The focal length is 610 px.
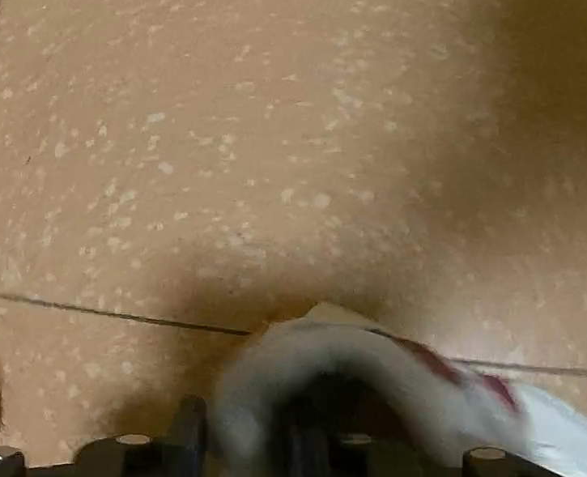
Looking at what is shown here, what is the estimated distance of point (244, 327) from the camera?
0.680 feet

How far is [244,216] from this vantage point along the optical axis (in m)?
0.218

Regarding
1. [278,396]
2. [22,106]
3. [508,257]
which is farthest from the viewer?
[22,106]

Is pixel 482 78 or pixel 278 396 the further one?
pixel 482 78

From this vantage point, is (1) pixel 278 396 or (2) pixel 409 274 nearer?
(1) pixel 278 396

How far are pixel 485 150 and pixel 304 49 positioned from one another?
80mm

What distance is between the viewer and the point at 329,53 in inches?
9.13

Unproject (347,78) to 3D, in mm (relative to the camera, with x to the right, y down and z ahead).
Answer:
(21, -61, 228)

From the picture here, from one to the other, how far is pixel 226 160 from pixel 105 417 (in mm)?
104

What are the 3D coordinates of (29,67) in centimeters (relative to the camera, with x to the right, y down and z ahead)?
(-11.7, -7.8, 24.7)

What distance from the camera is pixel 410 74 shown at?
0.226 metres

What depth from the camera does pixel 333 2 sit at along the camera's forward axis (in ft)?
0.781

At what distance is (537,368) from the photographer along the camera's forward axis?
19.3cm

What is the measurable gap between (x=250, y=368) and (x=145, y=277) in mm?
95

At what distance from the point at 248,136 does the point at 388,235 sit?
64mm

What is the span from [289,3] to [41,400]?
187mm

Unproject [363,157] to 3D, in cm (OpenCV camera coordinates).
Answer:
(2.6, -2.9, 21.9)

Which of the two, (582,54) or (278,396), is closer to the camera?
(278,396)

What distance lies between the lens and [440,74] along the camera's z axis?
0.737 feet

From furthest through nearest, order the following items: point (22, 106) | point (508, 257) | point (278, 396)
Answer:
1. point (22, 106)
2. point (508, 257)
3. point (278, 396)

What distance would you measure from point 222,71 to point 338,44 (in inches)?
1.87

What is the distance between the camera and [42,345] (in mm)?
213

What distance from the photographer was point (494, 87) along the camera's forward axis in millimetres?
221
